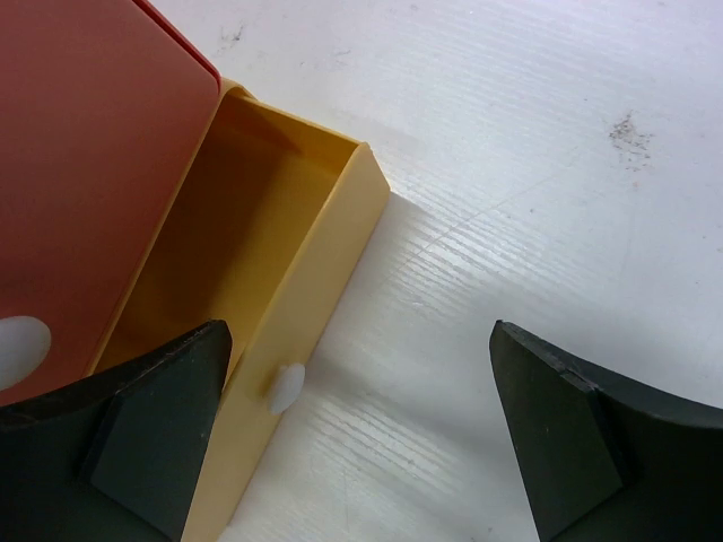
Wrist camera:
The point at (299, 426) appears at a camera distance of 20.4 centimetres.
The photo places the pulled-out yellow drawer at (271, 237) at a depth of 21.3 centimetres.
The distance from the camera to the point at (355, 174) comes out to 15.8 centimetres.
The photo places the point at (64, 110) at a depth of 10.4 centimetres.
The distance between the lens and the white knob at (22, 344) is 11.1 centimetres.
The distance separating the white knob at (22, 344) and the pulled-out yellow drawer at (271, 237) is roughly 11.6 centimetres.
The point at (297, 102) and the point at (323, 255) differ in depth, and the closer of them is the point at (323, 255).
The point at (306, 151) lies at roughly 20.0 centimetres from the camera.
